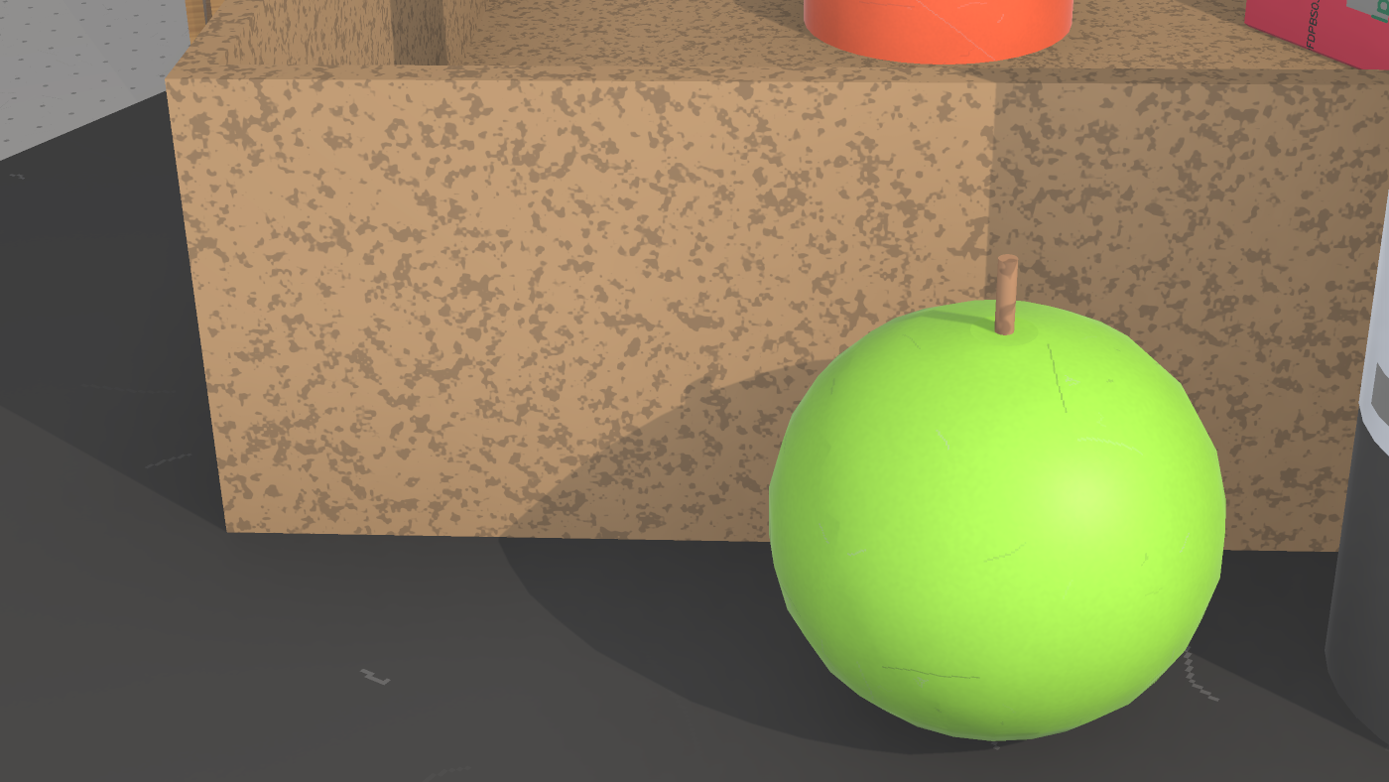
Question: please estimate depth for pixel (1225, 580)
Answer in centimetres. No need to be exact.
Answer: I'd say 33 centimetres.

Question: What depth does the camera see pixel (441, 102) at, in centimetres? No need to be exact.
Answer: Looks like 31 centimetres.

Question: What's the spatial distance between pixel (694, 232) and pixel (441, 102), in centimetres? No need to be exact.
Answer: Around 4 centimetres, point to point.

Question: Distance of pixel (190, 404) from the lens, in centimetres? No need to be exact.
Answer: 39 centimetres from the camera.

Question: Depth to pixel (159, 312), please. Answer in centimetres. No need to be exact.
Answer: It's about 42 centimetres away.

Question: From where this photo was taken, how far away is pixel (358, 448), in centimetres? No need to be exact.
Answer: Pixel (358, 448) sits about 34 centimetres away.

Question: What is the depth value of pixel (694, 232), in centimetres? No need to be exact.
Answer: Around 32 centimetres.

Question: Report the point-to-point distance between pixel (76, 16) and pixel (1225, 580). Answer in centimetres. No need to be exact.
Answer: 272 centimetres

